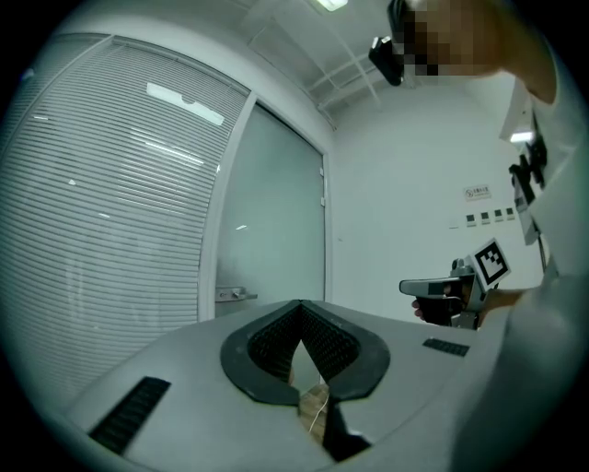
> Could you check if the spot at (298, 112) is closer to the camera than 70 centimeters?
nope
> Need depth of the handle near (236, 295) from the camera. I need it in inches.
24 inches
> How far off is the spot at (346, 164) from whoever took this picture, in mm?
1441 millimeters
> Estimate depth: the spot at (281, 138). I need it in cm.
99 centimeters
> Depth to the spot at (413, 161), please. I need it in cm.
98 centimeters
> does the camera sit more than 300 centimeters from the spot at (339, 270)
nope
